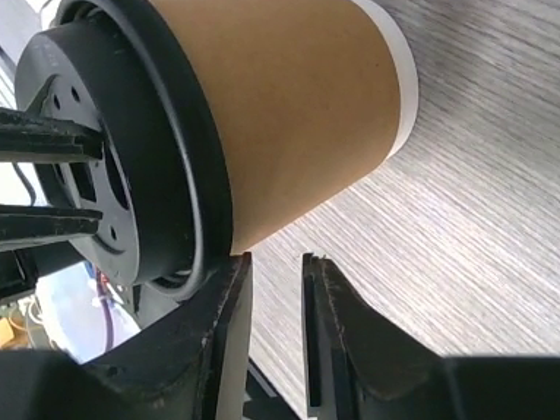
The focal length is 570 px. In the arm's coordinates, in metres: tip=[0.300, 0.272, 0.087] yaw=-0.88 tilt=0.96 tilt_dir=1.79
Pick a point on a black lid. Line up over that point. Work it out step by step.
Black lid: at (107, 69)
Spot straight below the gripper: (452, 190)
Error right in the picture ~ -0.028 m
Error up in the picture ~ 0.051 m
Picture right, in the arm's axes = (cos(yaw), sin(yaw)) = (cos(-0.88), sin(-0.88)) = (0.637, -0.771)
Picture up, in the arm's axes = (-sin(yaw), cos(yaw)) = (0.771, 0.637)
Move = error right * picture right + error up * picture up = -0.028 * (0.637, -0.771) + 0.051 * (0.771, 0.637) = (0.021, 0.054) m
New position = tip + move = (0.300, 0.272) + (0.021, 0.054) = (0.321, 0.326) m
Length of the move = sqrt(0.021**2 + 0.054**2) = 0.058 m
Lined up already (within 0.02 m)? 0.058 >= 0.02, so no
